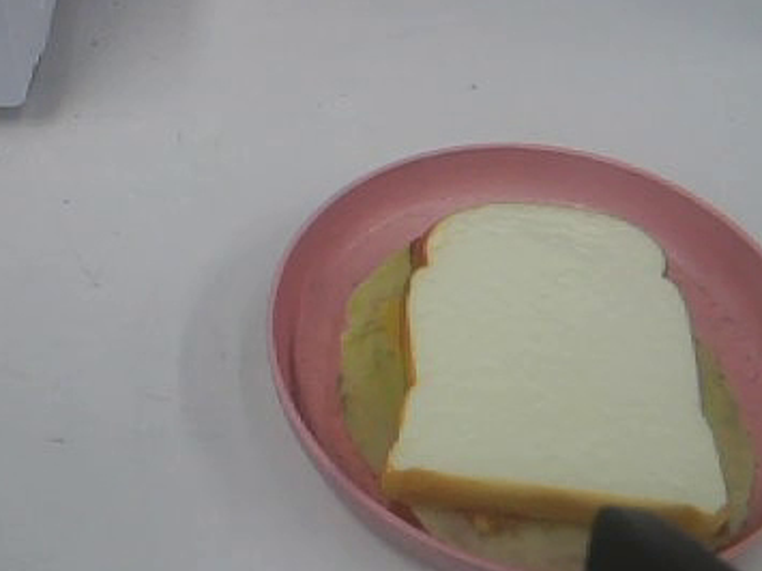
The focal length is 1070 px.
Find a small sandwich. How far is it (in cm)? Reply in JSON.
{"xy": [546, 331], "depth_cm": 38.3}
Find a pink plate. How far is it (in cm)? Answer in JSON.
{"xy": [750, 318], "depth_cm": 43.3}
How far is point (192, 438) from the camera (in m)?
0.413
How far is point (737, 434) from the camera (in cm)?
39.0
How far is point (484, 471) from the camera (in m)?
0.349
